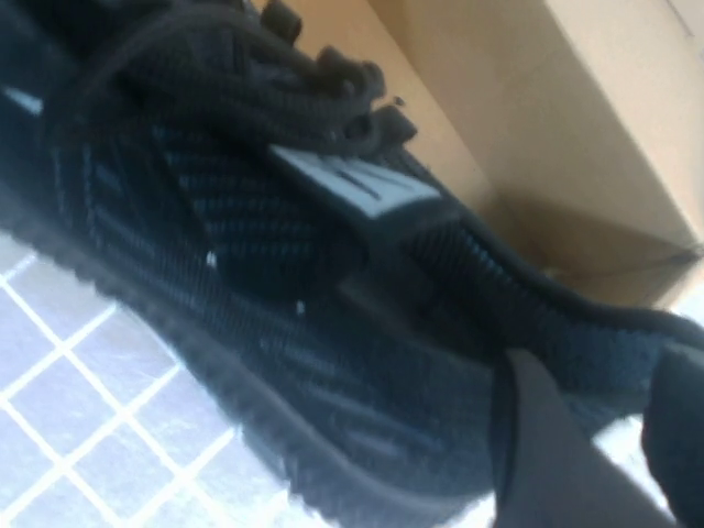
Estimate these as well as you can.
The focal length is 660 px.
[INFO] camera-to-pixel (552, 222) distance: 16 in
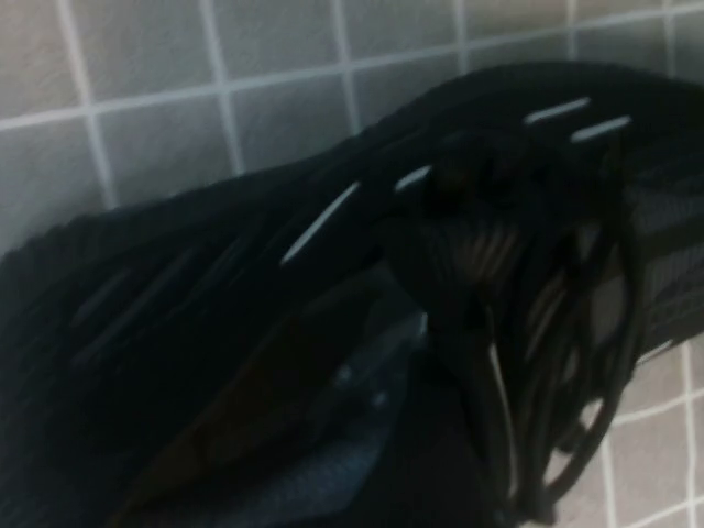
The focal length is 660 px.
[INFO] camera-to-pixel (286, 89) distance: 8 in
